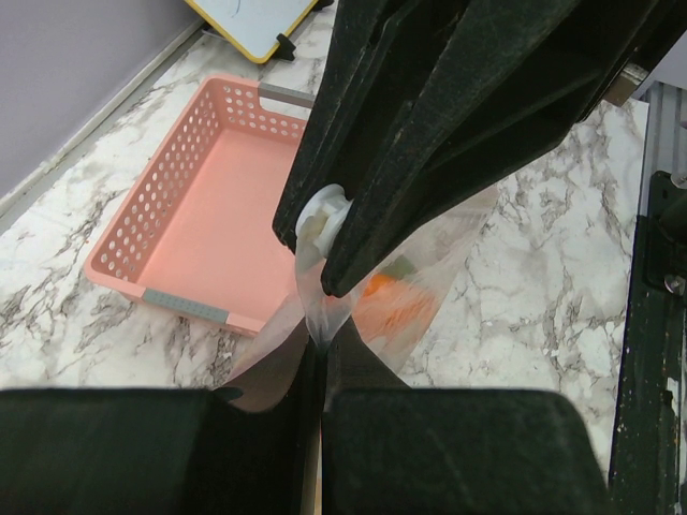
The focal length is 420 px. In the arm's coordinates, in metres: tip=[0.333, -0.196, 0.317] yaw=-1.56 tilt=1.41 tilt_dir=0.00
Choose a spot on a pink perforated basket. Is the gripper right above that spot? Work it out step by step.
Pink perforated basket: at (189, 247)
Spot straight below the gripper: (327, 315)
Gap right in the picture ≈ -0.156 m
Gap up in the picture ≈ 0.207 m
Picture right, in the arm's axes = (cos(yaw), sin(yaw)) = (cos(-1.56), sin(-1.56)) = (0.011, -1.000)
Picture up, in the arm's axes = (-sin(yaw), cos(yaw)) = (1.000, 0.011)
Move = gap right × picture right + gap up × picture up = -0.156 × (0.011, -1.000) + 0.207 × (1.000, 0.011) = (0.205, 0.158) m
Goal = tip + move = (0.333, -0.196) + (0.205, 0.158) = (0.538, -0.038) m
Length of the move = √(0.205² + 0.158²) = 0.259 m
Lined up (within 0.02 m)? 0.259 ≥ 0.02, so no
